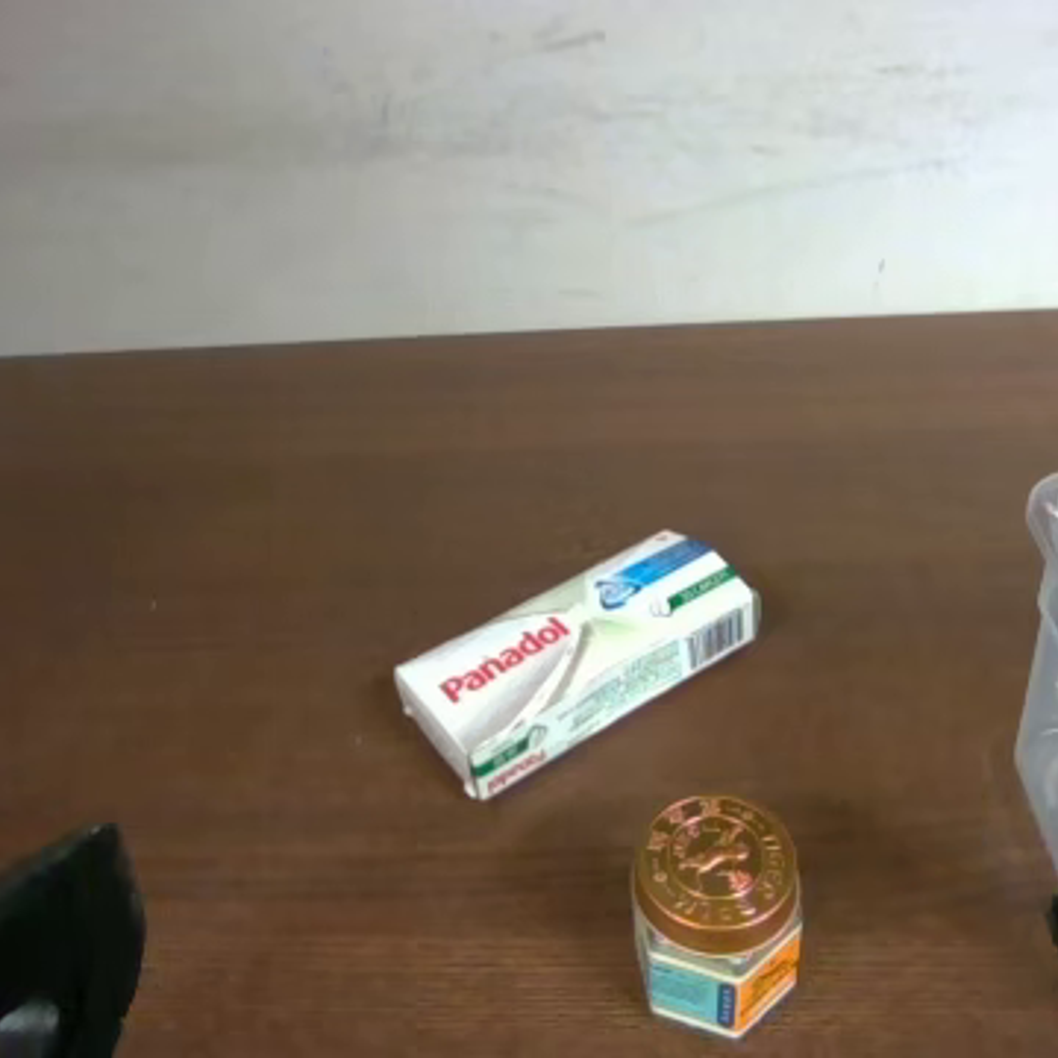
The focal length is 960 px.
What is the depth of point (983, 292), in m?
0.607
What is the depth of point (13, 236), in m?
0.597
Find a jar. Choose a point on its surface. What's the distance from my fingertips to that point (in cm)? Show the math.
Where the fingertips would meet: pixel (600, 869), depth ~ 9.5 cm
Jar: pixel (712, 865), depth ~ 22.4 cm
Forward = object depth - fingertip depth = 22.4 - 9.5 = 12.9 cm
Right of the fingertips ~ 2.5 cm
Down from the fingertips ~ 4.5 cm
Total distance = sqrt(forward**2 + right**2 + down**2) = sqrt(12.9**2 + 2.5**2 + 4.5**2) = 13.9 cm
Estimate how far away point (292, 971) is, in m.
0.264
